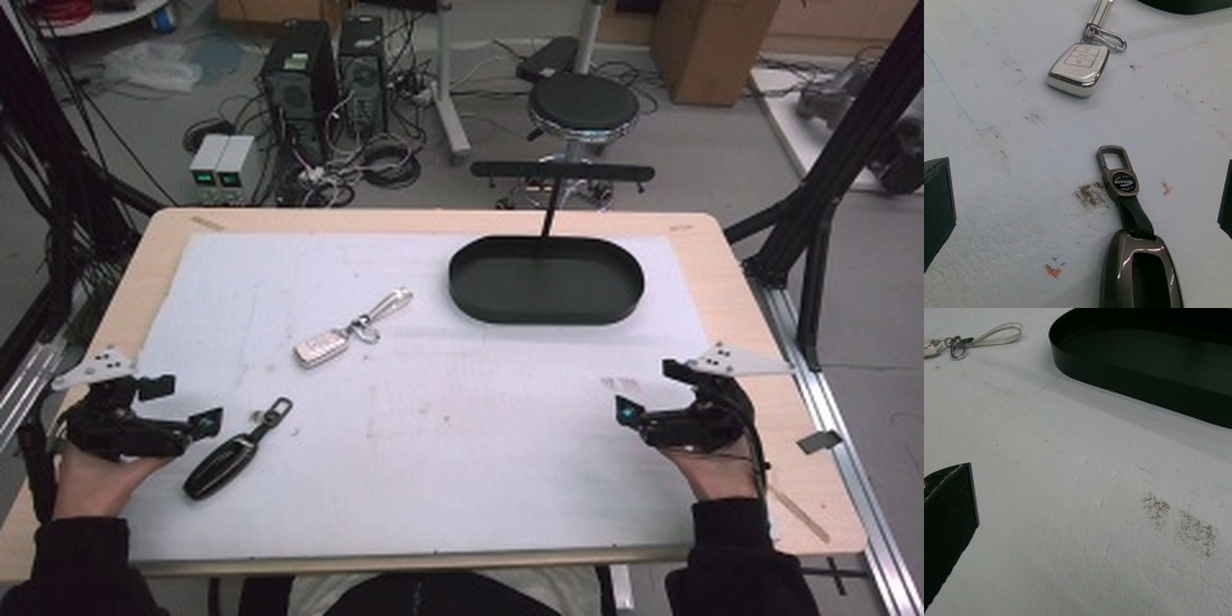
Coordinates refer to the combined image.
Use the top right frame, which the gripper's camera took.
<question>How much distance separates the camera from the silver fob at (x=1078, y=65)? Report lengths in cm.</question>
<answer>Estimated at 23.2 centimeters.</answer>
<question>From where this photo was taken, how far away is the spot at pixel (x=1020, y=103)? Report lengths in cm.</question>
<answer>Roughly 21.4 centimeters from the viewpoint.</answer>
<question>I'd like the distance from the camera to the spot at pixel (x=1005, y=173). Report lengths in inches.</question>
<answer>It's roughly 6.8 inches from the lens.</answer>
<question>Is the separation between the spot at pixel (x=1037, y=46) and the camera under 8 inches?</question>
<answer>no</answer>
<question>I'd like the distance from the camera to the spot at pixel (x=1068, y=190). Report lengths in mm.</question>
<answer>Its depth is about 178 millimeters.</answer>
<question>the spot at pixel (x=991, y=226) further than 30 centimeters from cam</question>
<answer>no</answer>
